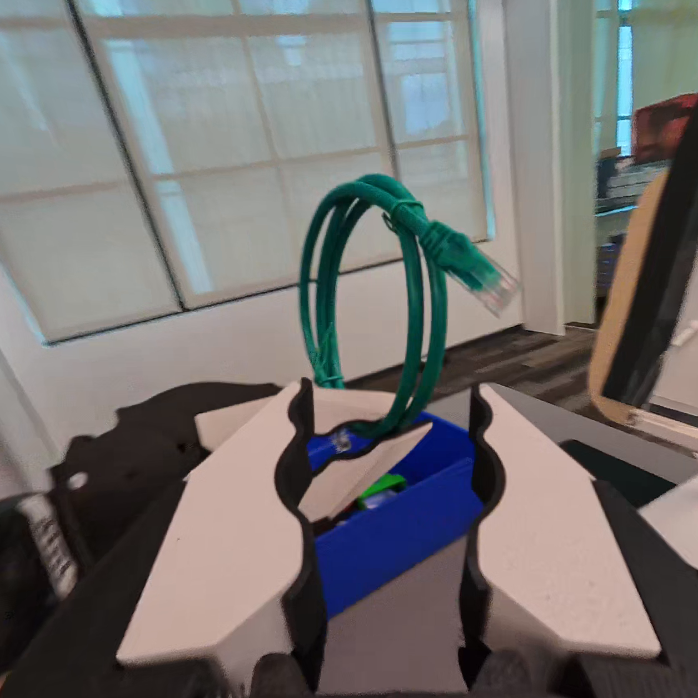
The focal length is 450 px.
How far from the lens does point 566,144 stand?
3257 millimetres

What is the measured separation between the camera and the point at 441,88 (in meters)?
3.214

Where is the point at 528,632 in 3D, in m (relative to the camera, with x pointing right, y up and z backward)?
(0.027, -0.042, -0.057)

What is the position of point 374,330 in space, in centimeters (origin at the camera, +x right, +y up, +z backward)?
(22.3, 8.9, -321.9)

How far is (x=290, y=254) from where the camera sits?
301.7 centimetres

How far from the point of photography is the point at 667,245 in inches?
14.96

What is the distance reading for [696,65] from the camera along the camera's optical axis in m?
3.996

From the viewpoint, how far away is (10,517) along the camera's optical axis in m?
0.141

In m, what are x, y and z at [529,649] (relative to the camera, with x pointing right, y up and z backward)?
(0.027, -0.045, -0.057)

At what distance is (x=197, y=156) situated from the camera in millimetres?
2782

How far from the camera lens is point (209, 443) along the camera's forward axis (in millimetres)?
199

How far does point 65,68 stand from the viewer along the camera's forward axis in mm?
2547

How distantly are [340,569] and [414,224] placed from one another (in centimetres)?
34.0
